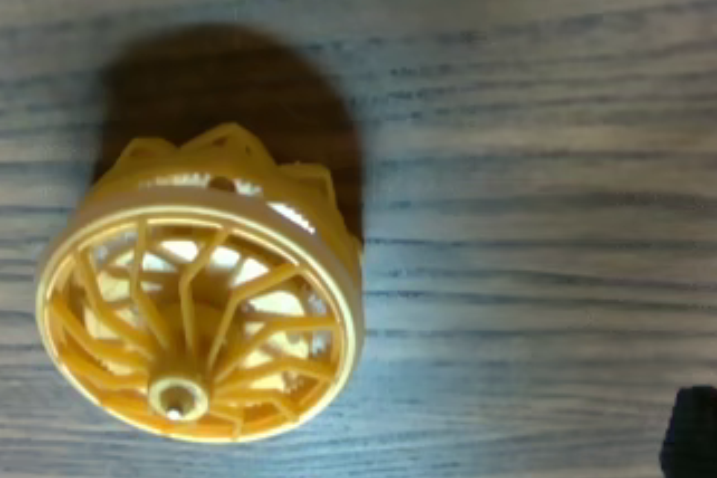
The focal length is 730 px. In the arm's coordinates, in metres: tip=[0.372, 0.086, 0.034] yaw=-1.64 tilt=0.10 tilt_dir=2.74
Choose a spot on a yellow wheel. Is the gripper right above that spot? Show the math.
Yellow wheel: at (199, 273)
Spot straight below the gripper: (314, 337)
Offset right in the image ≈ -0.017 m
Offset up in the image ≈ 0.012 m
Image right, in the arm's axes = (cos(yaw), sin(yaw)) = (cos(-1.64), sin(-1.64)) = (-0.069, -0.998)
Image up, in the arm's axes = (-sin(yaw), cos(yaw)) = (0.998, -0.069)
Move = offset right · image right + offset up · image up = -0.017 · (-0.069, -0.998) + 0.012 · (0.998, -0.069) = (0.013, 0.016) m
Target = tip + move = (0.372, 0.086) + (0.013, 0.016) = (0.385, 0.102) m
Length of the move = √(0.013² + 0.016²) = 0.021 m
Lined up (within 0.02 m)? 0.021 ≥ 0.02, so no
